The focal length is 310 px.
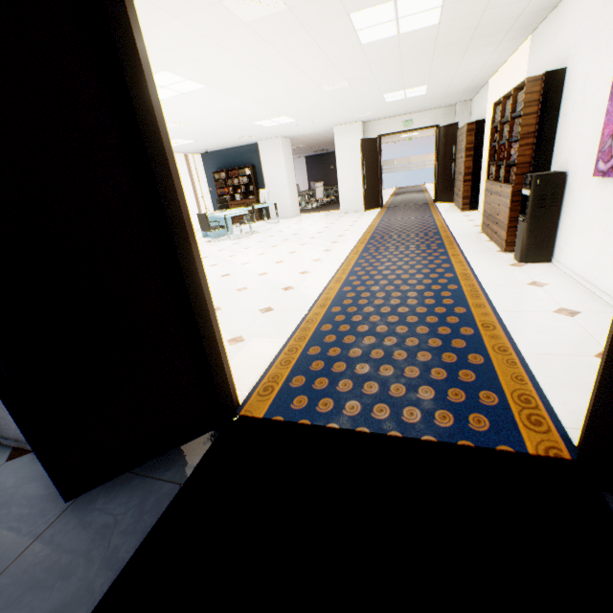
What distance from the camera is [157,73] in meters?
4.22

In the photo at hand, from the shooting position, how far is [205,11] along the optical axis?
295 centimetres

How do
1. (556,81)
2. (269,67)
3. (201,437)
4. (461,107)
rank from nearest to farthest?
(201,437) → (556,81) → (269,67) → (461,107)

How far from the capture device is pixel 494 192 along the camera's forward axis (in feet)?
16.8

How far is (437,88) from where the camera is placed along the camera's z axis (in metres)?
7.39

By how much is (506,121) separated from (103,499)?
6.44 metres

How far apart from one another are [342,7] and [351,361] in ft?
12.0

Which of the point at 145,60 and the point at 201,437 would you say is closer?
the point at 145,60

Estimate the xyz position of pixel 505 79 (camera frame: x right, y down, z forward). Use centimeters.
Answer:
(392, -449, 604)

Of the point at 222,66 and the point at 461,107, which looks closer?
the point at 222,66

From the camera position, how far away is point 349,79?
5.68 metres

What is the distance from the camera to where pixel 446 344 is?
252 centimetres

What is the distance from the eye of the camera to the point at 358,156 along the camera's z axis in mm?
11086

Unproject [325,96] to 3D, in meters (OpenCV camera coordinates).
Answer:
(0.41, -4.57, 6.66)

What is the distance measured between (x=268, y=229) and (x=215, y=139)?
339 centimetres

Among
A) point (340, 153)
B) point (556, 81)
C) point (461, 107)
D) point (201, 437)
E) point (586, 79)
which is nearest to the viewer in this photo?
point (201, 437)

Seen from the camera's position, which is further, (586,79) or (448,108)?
(448,108)

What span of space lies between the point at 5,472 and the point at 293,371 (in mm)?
1893

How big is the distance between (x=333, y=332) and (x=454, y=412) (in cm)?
134

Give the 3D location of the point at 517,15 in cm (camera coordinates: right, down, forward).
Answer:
(275, -379, 400)

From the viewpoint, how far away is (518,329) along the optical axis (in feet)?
8.54

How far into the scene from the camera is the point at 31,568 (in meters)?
1.34

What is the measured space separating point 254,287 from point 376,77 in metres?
4.72
